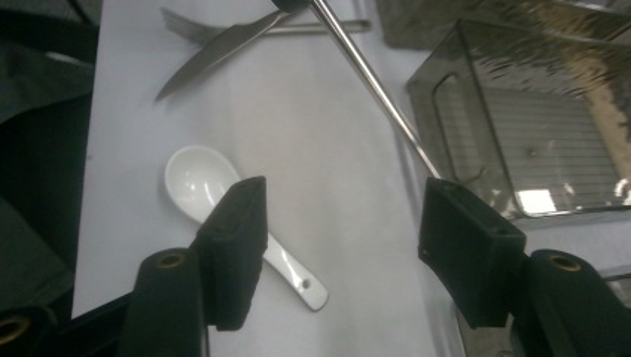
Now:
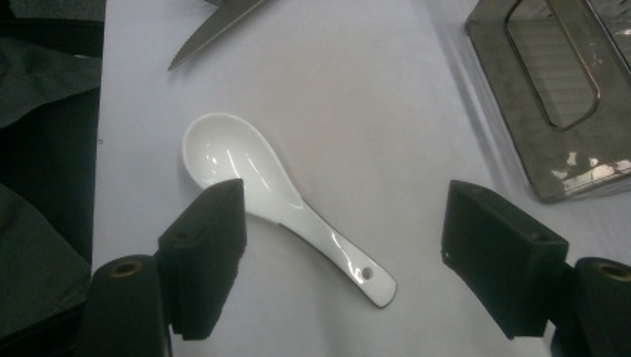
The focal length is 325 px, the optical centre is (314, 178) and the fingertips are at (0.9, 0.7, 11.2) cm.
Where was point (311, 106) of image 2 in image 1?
[277, 144]
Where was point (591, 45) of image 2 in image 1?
[480, 126]
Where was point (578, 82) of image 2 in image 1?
[473, 150]
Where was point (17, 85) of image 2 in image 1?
[2, 89]
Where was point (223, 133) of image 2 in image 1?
[202, 164]
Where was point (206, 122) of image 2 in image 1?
[188, 153]
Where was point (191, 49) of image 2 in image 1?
[180, 82]
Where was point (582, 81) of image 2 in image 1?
[475, 150]
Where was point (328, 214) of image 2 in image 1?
[280, 236]
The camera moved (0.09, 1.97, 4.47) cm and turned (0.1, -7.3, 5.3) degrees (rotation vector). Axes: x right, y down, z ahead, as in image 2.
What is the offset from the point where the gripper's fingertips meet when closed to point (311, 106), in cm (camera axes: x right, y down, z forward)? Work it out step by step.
In image 1: (277, 144)
Lens distortion: small
Corrected for the turn = (277, 144) rotated by (-0.1, 7.3, -5.3) degrees = (316, 146)
Parallax in y = 146 - 106 = 40 px
Pixels from centre = 146 - 178 = -32 px
Depth = (focal length × move down - pixels from centre × move ahead) / parallax = (325 × 1.97 - (-32) × 4.47) / 40 = (640.25 - (-143.04)) / 40 = 783.29 / 40 = 19.6 cm
Right of the camera = (x - centre x) × depth / focal length = (311 - 314) × 19.6 / 325 = -0.2 cm
Down from the camera = (y - centre y) × depth / focal length = (106 - 178) × 19.6 / 325 = -4.3 cm
Offset = (right, down, depth) - fingertips = (-0.2, -4.3, 19.6) - (0.9, 0.7, 11.2) = (-1.1, -5.0, 8.4) cm
If I closed now, would that point be between the fingertips? no
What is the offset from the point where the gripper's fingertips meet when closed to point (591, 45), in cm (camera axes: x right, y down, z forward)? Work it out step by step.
In image 1: (480, 126)
Lens distortion: small
Corrected for the turn = (480, 126) rotated by (-0.1, 7.3, -5.3) degrees = (530, 104)
Parallax in x = 530 - 591 = -61 px
Pixels from centre = 530 - 314 = 216 px
Depth = (focal length × move right - pixels from centre × move ahead) / parallax = (325 × 0.09 - 216 × 4.47) / (-61) = (29.25 - 965.52) / (-61) = -936.27 / (-61) = 15.3 cm
Right of the camera = (x - centre x) × depth / focal length = (591 - 314) × 15.3 / 325 = 13.0 cm
Down from the camera = (y - centre y) × depth / focal length = (45 - 178) × 15.3 / 325 = -6.3 cm
Offset = (right, down, depth) - fingertips = (13.0, -6.3, 15.3) - (0.9, 0.7, 11.2) = (12.1, -7.0, 4.1) cm
If I closed now, would that point be between the fingertips? no
